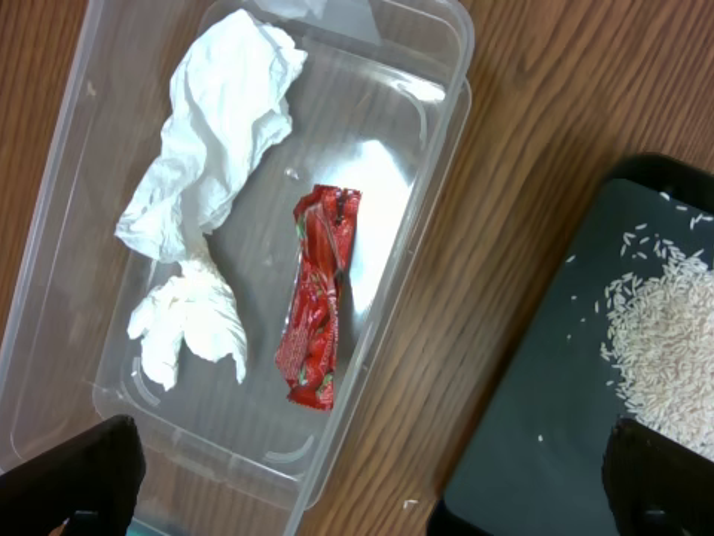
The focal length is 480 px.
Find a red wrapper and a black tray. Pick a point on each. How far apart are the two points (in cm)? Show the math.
Red wrapper: at (326, 209), depth: about 30.7 cm
Black tray: at (525, 489), depth: about 32.0 cm
Difference in the image plane: about 22.7 cm
Depth difference = 32.0 - 30.7 = 1.3 cm
Total distance = sqrt(difference in the image plane^2 + depth difference^2) = sqrt(22.7^2 + 1.3^2) = 22.7 cm
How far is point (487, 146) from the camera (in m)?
0.308
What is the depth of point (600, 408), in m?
0.307
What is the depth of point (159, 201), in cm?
29.0
